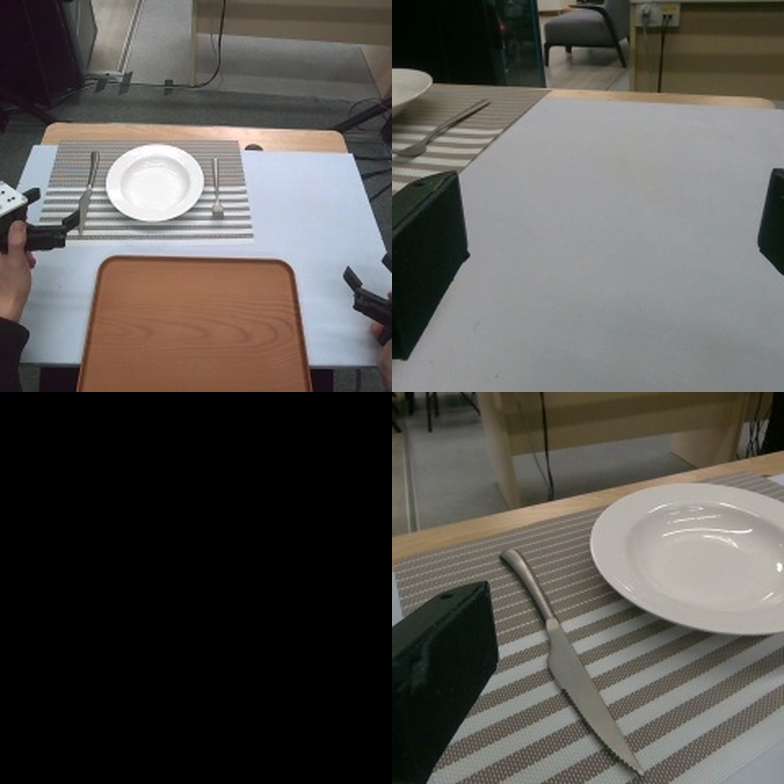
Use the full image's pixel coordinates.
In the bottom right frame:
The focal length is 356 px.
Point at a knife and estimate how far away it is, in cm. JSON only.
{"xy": [567, 662], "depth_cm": 24.1}
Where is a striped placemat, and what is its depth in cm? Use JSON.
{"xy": [709, 693], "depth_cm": 23.0}
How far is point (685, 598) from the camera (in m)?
0.286
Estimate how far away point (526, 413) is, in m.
1.352
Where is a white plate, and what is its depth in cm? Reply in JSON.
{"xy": [719, 555], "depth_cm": 33.4}
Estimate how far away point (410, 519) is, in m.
1.730
